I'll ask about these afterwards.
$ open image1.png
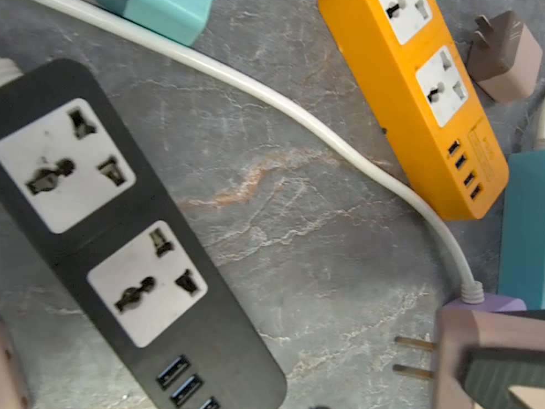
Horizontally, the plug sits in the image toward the right.
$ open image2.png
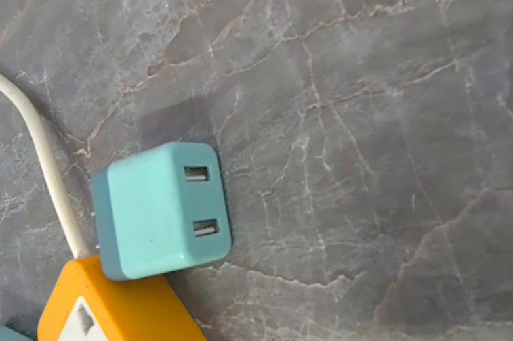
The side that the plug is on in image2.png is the left.
